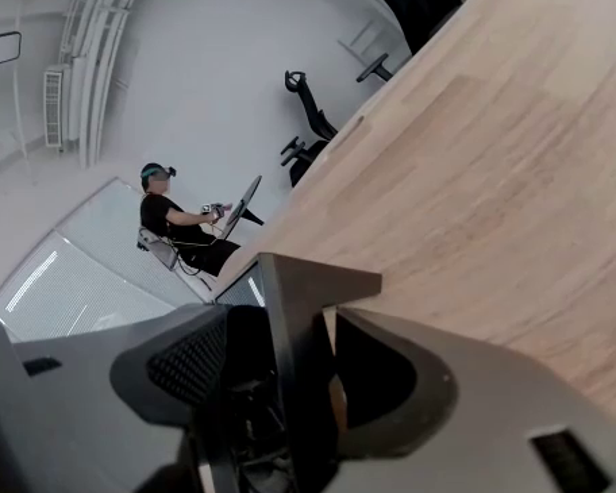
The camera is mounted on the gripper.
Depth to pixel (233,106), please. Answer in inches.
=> 64.6
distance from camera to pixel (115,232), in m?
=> 1.749
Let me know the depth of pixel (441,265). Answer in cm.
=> 13.4
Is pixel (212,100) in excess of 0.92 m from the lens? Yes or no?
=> Yes
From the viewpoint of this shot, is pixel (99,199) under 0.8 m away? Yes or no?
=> No
